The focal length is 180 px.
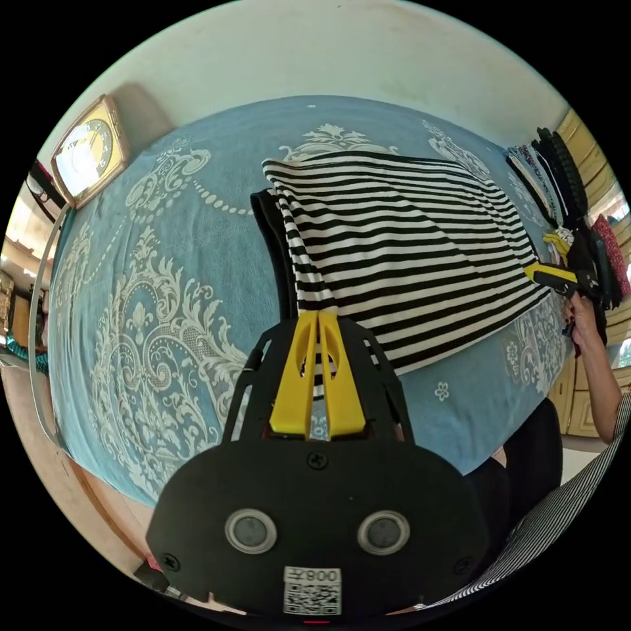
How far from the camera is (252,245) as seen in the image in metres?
0.220

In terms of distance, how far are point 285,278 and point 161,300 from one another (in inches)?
7.31

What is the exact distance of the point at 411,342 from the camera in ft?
0.648

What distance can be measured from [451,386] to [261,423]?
0.244 metres

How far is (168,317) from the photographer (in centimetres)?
20.2

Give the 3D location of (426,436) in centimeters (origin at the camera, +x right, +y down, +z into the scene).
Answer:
(13.9, 14.7, 18.2)

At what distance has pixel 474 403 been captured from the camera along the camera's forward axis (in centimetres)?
19.2

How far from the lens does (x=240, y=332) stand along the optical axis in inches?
7.95

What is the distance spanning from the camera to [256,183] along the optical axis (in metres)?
0.238

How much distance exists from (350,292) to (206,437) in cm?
24.9

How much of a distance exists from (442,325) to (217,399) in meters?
0.288

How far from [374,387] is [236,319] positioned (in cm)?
17.9

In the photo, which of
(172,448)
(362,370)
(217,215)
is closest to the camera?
(362,370)

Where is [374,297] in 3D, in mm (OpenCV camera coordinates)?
(66, -27, 204)

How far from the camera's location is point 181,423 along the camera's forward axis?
177 mm

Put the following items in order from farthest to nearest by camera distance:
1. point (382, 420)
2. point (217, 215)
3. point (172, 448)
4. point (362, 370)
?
1. point (217, 215)
2. point (172, 448)
3. point (362, 370)
4. point (382, 420)

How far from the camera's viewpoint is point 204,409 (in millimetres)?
183

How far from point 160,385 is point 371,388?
10.44 inches

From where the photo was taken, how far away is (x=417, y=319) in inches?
7.97

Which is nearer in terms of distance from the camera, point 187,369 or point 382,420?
point 382,420

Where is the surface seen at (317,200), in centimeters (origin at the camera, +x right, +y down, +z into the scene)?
(0.0, -16.4, 22.1)

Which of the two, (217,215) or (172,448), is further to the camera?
(217,215)

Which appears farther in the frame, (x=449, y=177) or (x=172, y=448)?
(x=449, y=177)
